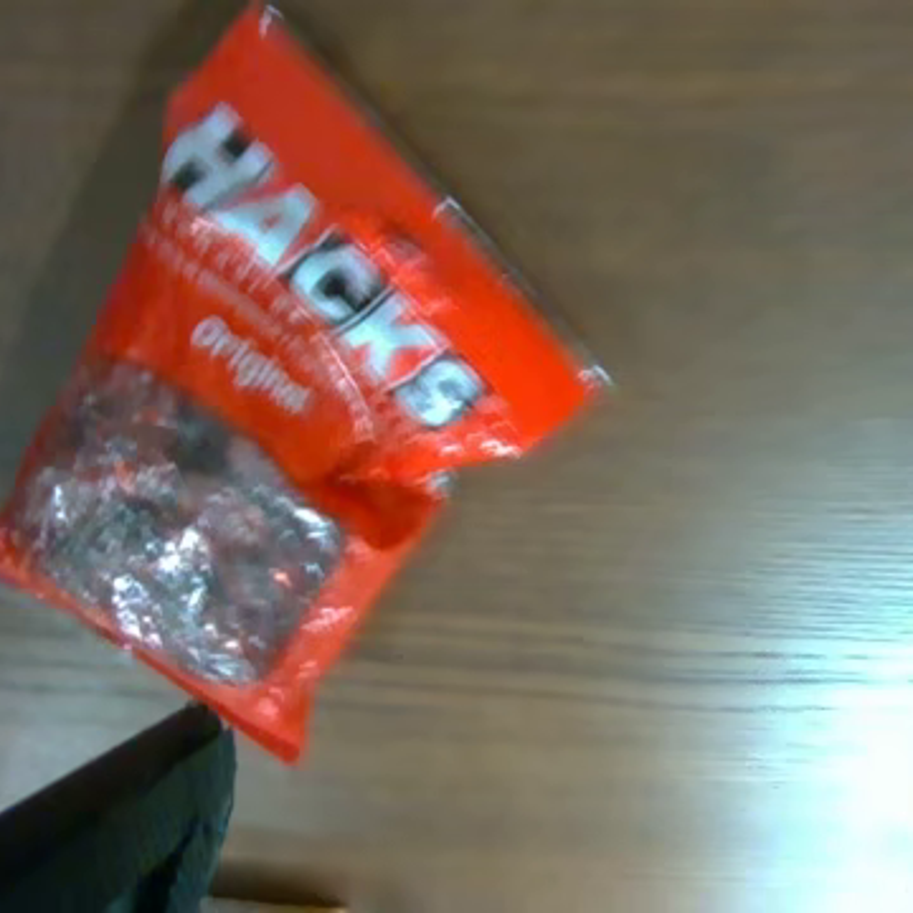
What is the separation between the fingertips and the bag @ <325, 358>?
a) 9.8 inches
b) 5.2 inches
b
